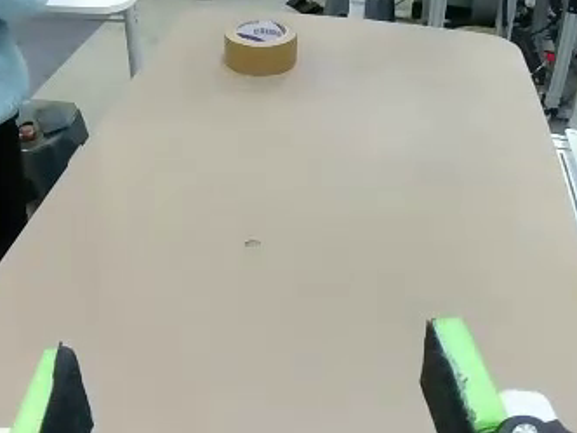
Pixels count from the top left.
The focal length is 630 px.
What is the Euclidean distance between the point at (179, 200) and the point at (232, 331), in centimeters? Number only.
18.8
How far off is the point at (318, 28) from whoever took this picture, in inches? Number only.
40.3
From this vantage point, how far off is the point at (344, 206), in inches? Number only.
26.7
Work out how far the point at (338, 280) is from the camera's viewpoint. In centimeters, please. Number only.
59.7
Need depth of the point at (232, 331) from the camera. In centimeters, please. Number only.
54.6
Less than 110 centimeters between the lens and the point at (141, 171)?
Yes
